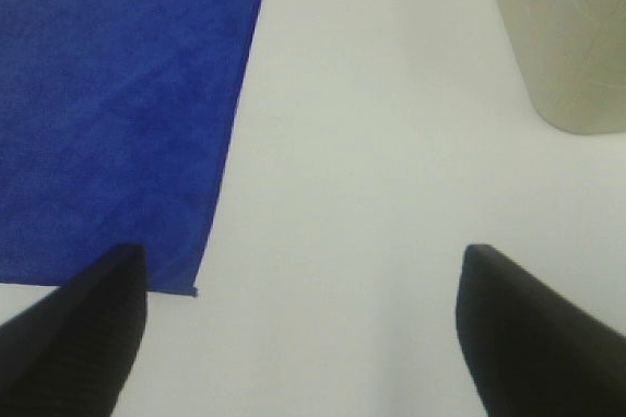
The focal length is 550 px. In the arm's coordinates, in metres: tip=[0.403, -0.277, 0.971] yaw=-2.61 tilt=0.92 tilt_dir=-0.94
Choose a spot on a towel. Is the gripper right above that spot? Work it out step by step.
Towel: pixel (96, 84)
Spot straight below the gripper: (342, 398)
Gap right in the picture ≈ -0.178 m
Gap up in the picture ≈ 0.222 m
Picture right, in the arm's axes = (cos(yaw), sin(yaw)) = (cos(-2.61), sin(-2.61)) = (-0.862, -0.507)
Picture up, in the arm's axes = (-sin(yaw), cos(yaw)) = (0.507, -0.862)
Move = gap right * picture right + gap up * picture up = -0.178 * (-0.862, -0.507) + 0.222 * (0.507, -0.862) = (0.266, -0.101) m
New position = tip + move = (0.403, -0.277) + (0.266, -0.101) = (0.669, -0.378) m
Length of the move = sqrt(0.266^2 + (-0.101)^2) = 0.285 m
Lined up (within 0.02 m)? 0.285 >= 0.02, so no
